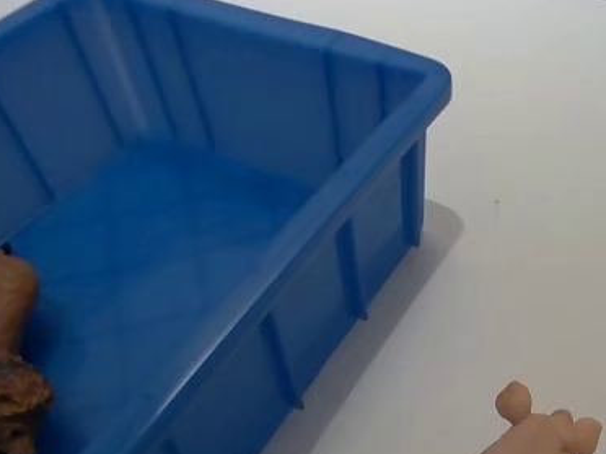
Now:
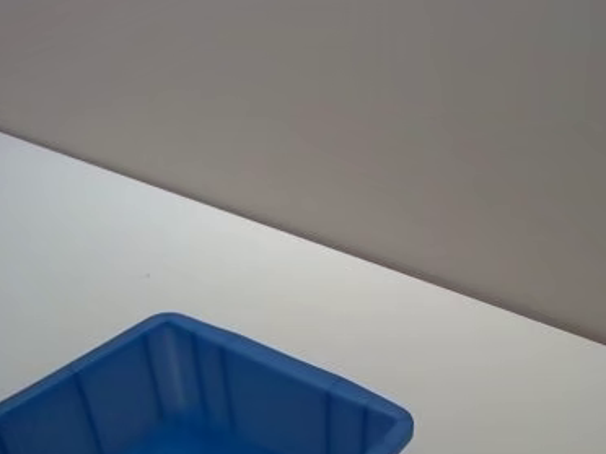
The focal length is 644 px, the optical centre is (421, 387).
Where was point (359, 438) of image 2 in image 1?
[376, 122]
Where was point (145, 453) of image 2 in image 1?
[105, 186]
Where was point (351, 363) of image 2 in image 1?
hidden
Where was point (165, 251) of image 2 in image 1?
out of view
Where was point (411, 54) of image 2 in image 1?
out of view
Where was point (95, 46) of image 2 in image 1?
out of view
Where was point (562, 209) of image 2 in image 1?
out of view
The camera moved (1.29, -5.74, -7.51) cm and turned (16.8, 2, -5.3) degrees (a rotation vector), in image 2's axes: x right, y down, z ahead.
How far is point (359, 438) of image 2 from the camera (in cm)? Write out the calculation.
Same point in image 1: (376, 122)
Lens distortion: small
Without the rotation = (376, 122) rotated by (-16.8, -2, 5.3) degrees = (372, 320)
Parallax in y = 320 - 438 = -118 px
Pixels from centre = 320 - 387 = -67 px
Depth = (focal length * move down - pixels from centre * move ahead) / parallax = (644 * (-5.74) - (-67) * (-7.51)) / (-118) = (-3696.56 - 503.17) / (-118) = -4199.73 / (-118) = 35.6 cm
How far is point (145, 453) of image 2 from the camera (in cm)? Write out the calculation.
Same point in image 1: (105, 186)
Lens distortion: small
Without the rotation = (105, 186) rotated by (-16.8, -2, 5.3) degrees = (105, 351)
Parallax in y = 351 - 453 = -102 px
Pixels from centre = 351 - 387 = -36 px
Depth = (focal length * move down - pixels from centre * move ahead) / parallax = (644 * (-5.74) - (-36) * (-7.51)) / (-102) = (-3696.56 - 270.36) / (-102) = -3966.92 / (-102) = 38.9 cm
